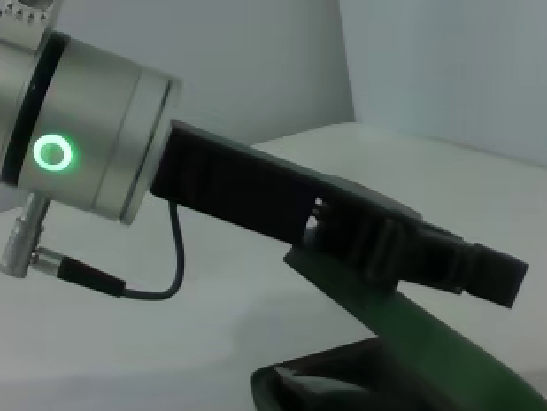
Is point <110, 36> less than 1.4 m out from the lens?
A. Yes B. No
A. Yes
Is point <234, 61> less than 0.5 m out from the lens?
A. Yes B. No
B. No
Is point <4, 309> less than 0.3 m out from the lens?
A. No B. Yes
A. No
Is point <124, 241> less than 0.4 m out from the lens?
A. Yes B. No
B. No
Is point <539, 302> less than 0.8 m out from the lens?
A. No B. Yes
B. Yes
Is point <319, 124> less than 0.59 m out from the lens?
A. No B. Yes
A. No
